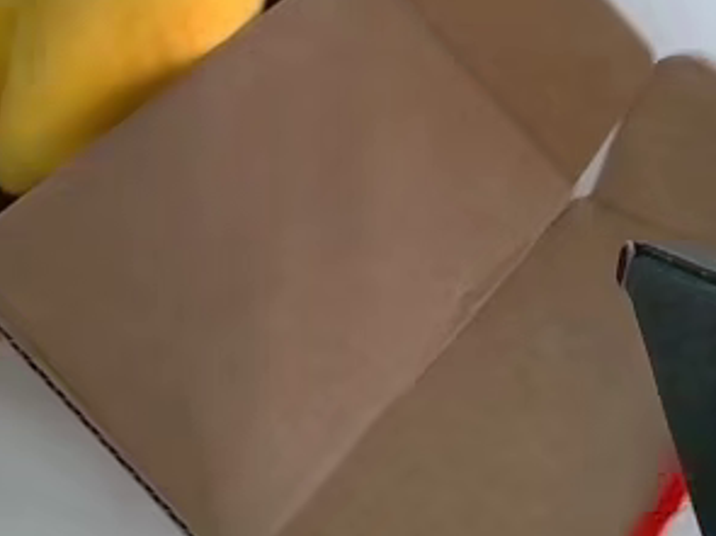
How far does pixel (319, 345) lie from the point of view of this shot? A rough figure will do.
Answer:
Depth: 22 cm.
So how far away from us is pixel (146, 61) in this picture? A rough figure will do.
Answer:
About 21 cm from the camera.
What's the distance to pixel (622, 224) from the camera position? A rough figure will do.
Answer:
27 cm from the camera.
Find the difference in distance from the camera, pixel (260, 369) versus pixel (705, 488). A rough figure will do.
Answer:
That's about 12 cm.
Depth to pixel (540, 217), please. A rough figure will do.
Answer:
Somewhere near 27 cm.
Tell me the distance between pixel (496, 40) and pixel (540, 217). A rough figure will do.
Answer:
They're about 5 cm apart.
depth of pixel (496, 40)
A rough figure will do.
Answer:
Somewhere near 27 cm.
If I drew a straight line from pixel (622, 224) to pixel (260, 369), how long would it be? A rough figure will do.
Answer:
Estimated: 12 cm.
